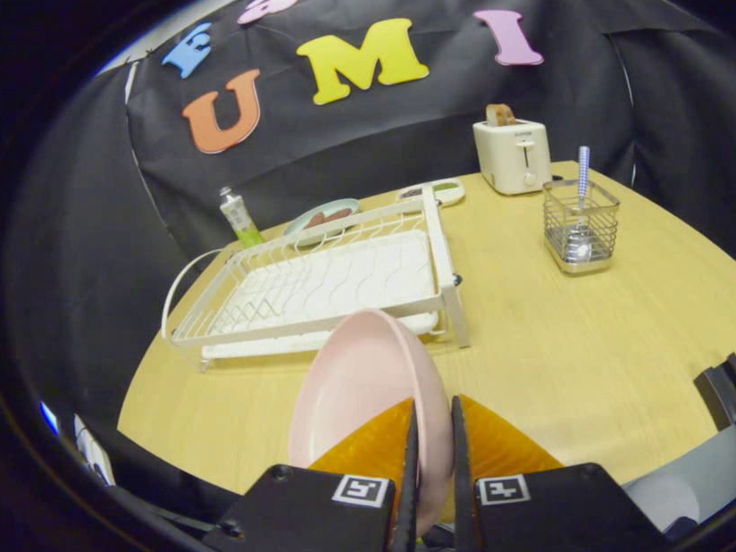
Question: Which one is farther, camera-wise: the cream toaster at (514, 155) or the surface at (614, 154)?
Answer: the surface at (614, 154)

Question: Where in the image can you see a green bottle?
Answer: (238, 218)

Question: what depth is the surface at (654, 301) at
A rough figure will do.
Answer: 20 centimetres

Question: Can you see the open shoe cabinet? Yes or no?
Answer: no

